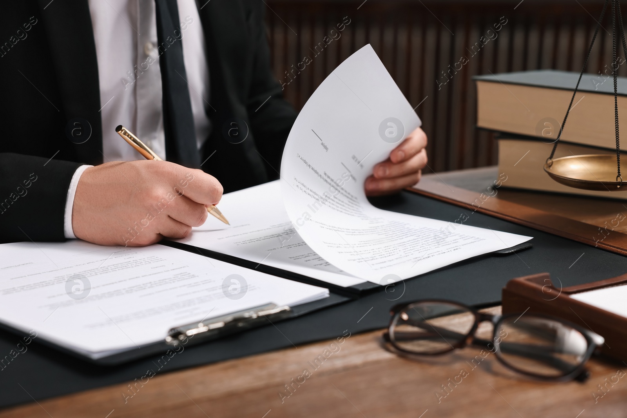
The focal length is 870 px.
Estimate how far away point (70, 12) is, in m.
1.001
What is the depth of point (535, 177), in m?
1.055
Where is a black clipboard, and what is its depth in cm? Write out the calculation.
Location: (278, 271)
Edge pixels: (159, 243), (381, 288)
Size in pixels = √((381 − 159)² + (288 − 243)²) = 227 px
Actual size ≈ 18.6 cm
Distance = focal length × actual size ÷ size in pixels = 870 × 18.6 ÷ 227 = 71.3 cm
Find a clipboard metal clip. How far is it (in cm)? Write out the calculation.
Location: (228, 323)
Edge pixels: (165, 338), (291, 308)
Size in pixels = √((291 − 165)² + (338 − 308)²) = 130 px
Actual size ≈ 9.2 cm
Distance = focal length × actual size ÷ size in pixels = 870 × 9.2 ÷ 130 = 61.6 cm
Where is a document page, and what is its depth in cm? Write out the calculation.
Location: (342, 175)
Edge pixels: (318, 88), (414, 274)
Size in pixels = √((414 − 318)² + (274 − 88)²) = 209 px
Actual size ≈ 19.6 cm
Distance = focal length × actual size ÷ size in pixels = 870 × 19.6 ÷ 209 = 81.6 cm
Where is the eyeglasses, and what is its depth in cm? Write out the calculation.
Location: (508, 341)
Edge pixels: (391, 320), (596, 350)
Size in pixels = √((596 − 391)² + (350 − 320)²) = 207 px
Actual size ≈ 14.2 cm
Distance = focal length × actual size ÷ size in pixels = 870 × 14.2 ÷ 207 = 59.7 cm
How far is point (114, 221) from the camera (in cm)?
78.7
